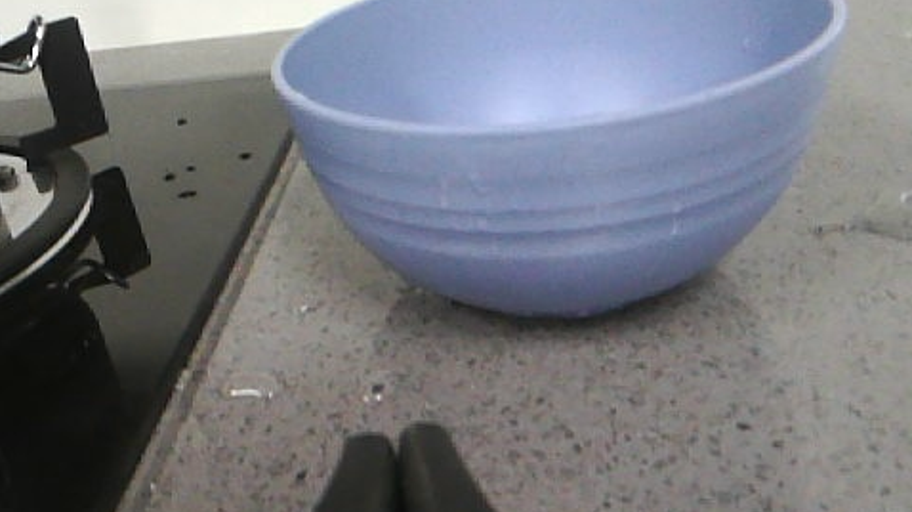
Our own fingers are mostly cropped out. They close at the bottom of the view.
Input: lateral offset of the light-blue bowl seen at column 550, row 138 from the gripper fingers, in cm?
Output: right: 3.1 cm
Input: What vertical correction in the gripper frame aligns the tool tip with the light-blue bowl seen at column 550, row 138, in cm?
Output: up: 2.5 cm
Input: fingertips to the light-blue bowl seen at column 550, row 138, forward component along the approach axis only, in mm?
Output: ~85 mm
